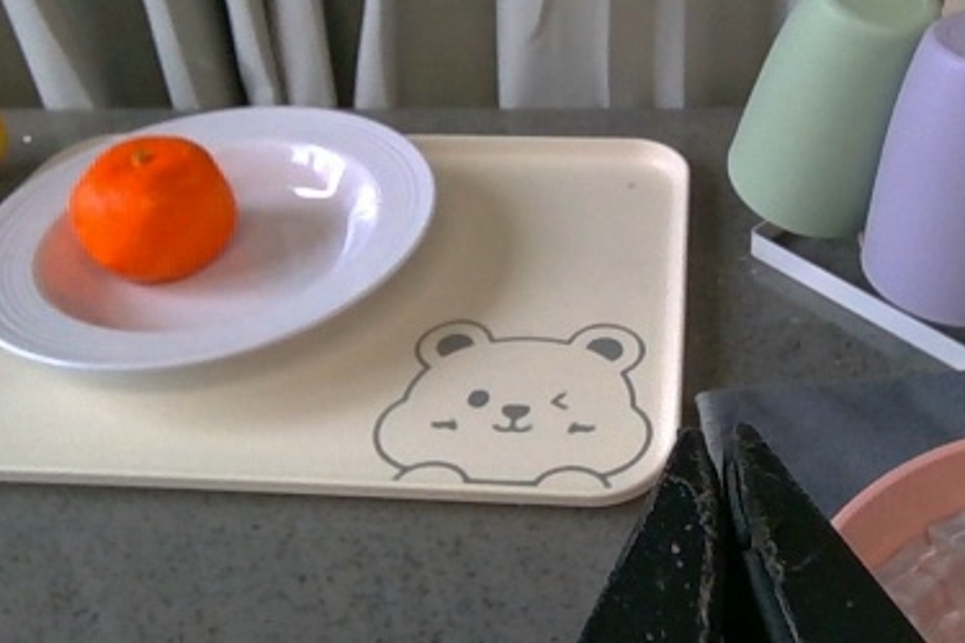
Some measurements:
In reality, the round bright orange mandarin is 7.1 centimeters wide.
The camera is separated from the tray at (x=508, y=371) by 45.6 centimeters.
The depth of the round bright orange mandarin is 48.1 centimeters.
